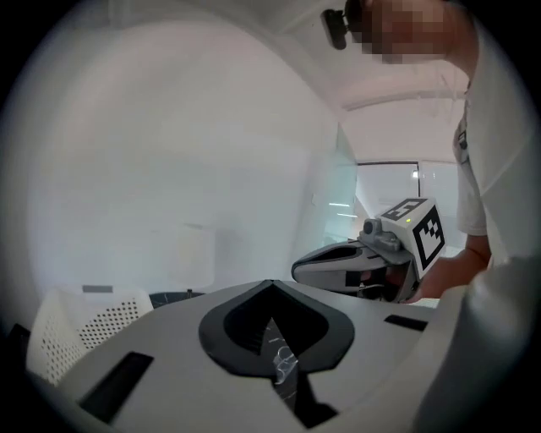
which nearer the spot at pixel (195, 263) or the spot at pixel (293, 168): The spot at pixel (195, 263).
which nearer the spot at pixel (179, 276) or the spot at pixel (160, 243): The spot at pixel (179, 276).
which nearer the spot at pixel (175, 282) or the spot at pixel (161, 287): The spot at pixel (175, 282).
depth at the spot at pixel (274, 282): 100 millimetres.
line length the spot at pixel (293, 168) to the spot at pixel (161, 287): 1052 millimetres.
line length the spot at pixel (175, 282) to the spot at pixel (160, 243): 254 millimetres.
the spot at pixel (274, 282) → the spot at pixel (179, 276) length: 361 millimetres.
